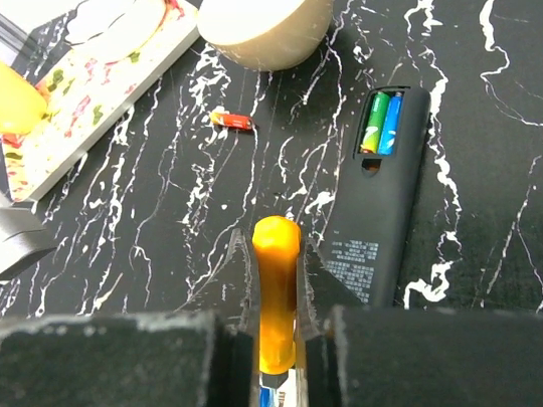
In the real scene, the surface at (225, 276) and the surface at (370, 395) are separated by 7 centimetres, point to point.
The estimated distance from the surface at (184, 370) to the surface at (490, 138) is 24 centimetres.
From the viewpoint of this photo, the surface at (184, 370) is 3 centimetres away.
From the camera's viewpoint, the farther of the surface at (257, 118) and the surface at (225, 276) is the surface at (257, 118).
